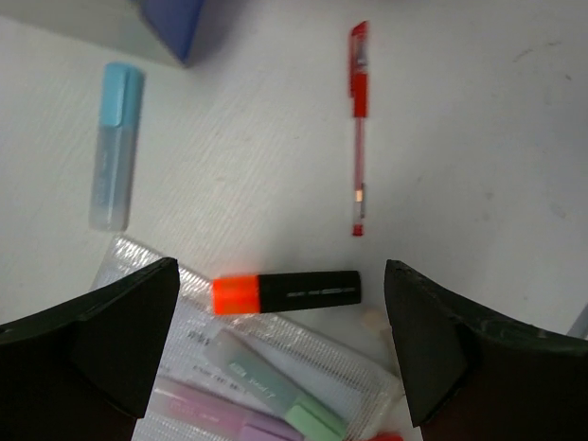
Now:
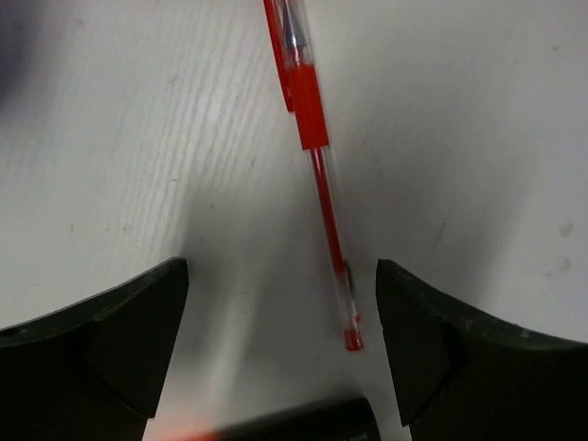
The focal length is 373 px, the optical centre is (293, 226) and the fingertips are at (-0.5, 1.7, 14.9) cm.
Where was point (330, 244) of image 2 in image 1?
[355, 173]
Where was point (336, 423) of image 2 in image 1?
[337, 278]
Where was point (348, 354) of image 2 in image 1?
[353, 237]
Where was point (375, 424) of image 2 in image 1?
[360, 287]
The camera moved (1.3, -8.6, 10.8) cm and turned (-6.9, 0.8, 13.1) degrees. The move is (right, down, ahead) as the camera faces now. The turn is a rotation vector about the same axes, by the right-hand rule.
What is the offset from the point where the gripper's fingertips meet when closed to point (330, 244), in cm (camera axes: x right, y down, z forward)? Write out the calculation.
Same point in image 1: (355, 173)
Lens distortion: small
Corrected for the turn = (355, 173) rotated by (6.9, -0.8, -13.1) degrees = (332, 114)
Shift in y = 114 − 244 = -130 px
Pixels from centre = 114 − 226 = -112 px
Depth = (focal length × move down − pixels from centre × move ahead) / shift = (373 × (-8.6) − (-112) × 10.8) / (-130) = (-3207.8 − (-1209.6)) / (-130) = -1998.2 / (-130) = 15.4 cm
Right of the camera = (x − centre x) × depth / focal length = (330 − 293) × 15.4 / 373 = 1.5 cm
Down from the camera = (y − centre y) × depth / focal length = (244 − 226) × 15.4 / 373 = 0.7 cm
From the fingertips = (right, down, depth) − fingertips = (1.5, 0.7, 15.4) − (-0.5, 1.7, 14.9) = (2.0, -1.0, 0.5) cm
If I closed now, would that point be between the fingertips? maybe
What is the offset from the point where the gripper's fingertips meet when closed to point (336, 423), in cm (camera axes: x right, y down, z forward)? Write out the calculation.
Same point in image 1: (337, 278)
Lens distortion: small
Corrected for the turn = (337, 278) rotated by (6.9, -0.8, -13.1) degrees = (337, 222)
Shift in y = 222 − 423 = -201 px
Pixels from centre = 222 − 226 = -4 px
Depth = (focal length × move down − pixels from centre × move ahead) / shift = (373 × (-8.6) − (-4) × 10.8) / (-201) = (-3207.8 − (-43.2)) / (-201) = -3164.6 / (-201) = 15.7 cm
Right of the camera ≈ 1.9 cm
Down from the camera ≈ 8.4 cm
From the fingertips = (right, down, depth) − fingertips = (1.9, 8.4, 15.7) − (-0.5, 1.7, 14.9) = (2.4, 6.7, 0.8) cm
If I closed now, would that point be between the fingertips? no
